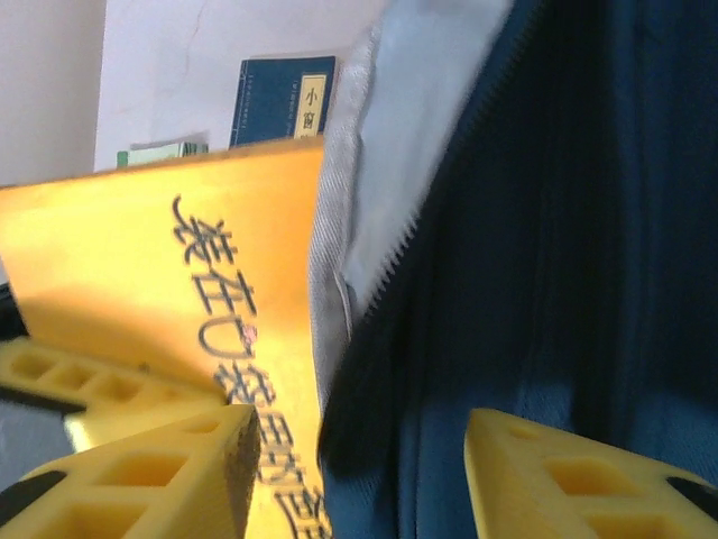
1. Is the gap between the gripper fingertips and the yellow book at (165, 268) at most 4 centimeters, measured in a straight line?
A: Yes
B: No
B
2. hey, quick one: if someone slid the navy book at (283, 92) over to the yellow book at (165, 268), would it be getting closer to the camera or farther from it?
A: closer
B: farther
A
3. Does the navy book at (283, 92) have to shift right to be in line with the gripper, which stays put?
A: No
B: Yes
B
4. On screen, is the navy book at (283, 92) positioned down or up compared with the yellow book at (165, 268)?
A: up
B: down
A
